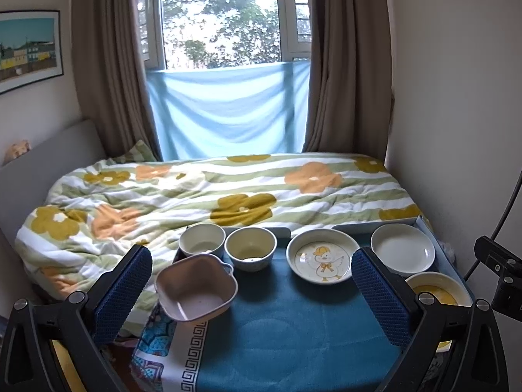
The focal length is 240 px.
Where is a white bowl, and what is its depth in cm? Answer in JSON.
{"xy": [202, 241], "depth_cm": 57.1}
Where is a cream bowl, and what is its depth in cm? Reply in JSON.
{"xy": [250, 249], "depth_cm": 54.4}
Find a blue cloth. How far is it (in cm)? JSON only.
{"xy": [290, 333], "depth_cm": 36.1}
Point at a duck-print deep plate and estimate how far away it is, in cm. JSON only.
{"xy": [322, 257], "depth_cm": 51.8}
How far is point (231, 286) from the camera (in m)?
0.419
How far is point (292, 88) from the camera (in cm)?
152.5
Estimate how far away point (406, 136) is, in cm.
113.4
